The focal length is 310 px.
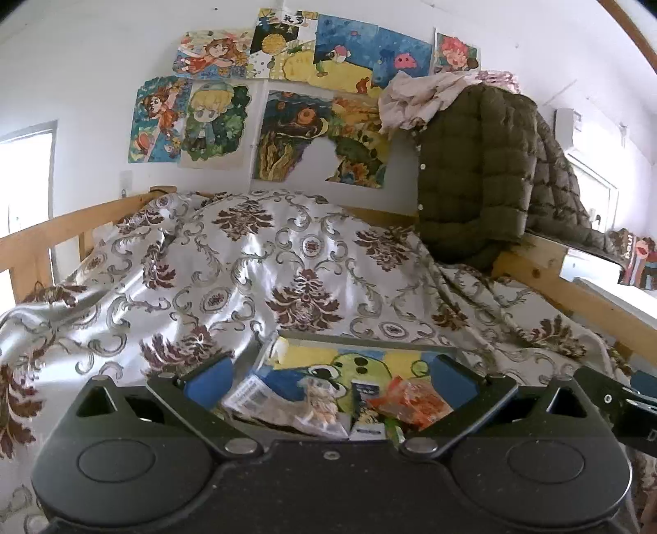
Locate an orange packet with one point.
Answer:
[415, 405]

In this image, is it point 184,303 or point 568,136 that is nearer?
point 184,303

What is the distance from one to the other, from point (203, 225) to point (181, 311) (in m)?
0.291

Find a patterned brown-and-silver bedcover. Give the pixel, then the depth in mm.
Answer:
(255,271), 671 mm

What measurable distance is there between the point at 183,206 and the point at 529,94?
1.725 metres

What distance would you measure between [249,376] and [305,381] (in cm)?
10.1

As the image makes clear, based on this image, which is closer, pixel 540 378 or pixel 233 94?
pixel 540 378

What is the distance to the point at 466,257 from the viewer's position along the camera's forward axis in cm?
87.3

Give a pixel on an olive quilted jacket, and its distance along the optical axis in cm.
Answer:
(481, 173), 79.7 cm

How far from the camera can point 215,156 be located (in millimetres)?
1068

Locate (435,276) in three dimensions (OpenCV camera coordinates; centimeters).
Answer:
(29.0, -2.3, 83.3)

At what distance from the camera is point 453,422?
0.223 feet

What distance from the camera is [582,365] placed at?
40.5cm

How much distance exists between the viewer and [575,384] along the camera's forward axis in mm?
73

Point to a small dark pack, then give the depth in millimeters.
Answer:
(366, 392), 448 millimeters

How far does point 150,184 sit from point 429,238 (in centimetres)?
109.6

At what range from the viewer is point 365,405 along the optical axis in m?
0.397

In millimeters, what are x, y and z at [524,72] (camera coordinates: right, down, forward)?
(1028, -1131, 1103)

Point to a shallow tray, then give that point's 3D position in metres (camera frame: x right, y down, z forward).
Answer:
(382, 355), at (0.091, 0.131, 0.548)

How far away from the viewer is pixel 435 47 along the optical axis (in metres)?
1.024

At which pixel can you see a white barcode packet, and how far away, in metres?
(251, 393), 0.384 metres

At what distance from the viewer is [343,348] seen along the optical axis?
0.560m

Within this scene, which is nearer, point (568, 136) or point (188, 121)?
point (188, 121)
